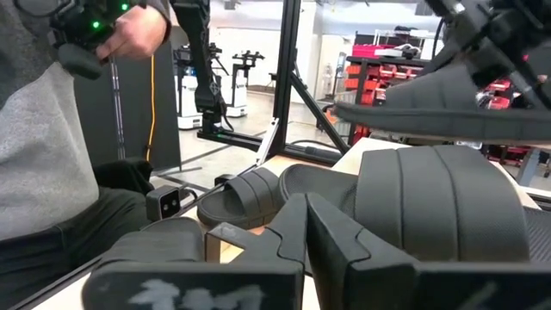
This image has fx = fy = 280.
Operator: Is the surface at (199, 173) farther from the camera than the surface at (123, 184)?
Robot: yes
Operator: Is the surface at (284, 43) farther from the camera than the surface at (136, 126)?
Robot: no
Operator: Is the surface at (232, 161) farther from the camera than the surface at (201, 98)?
Robot: yes
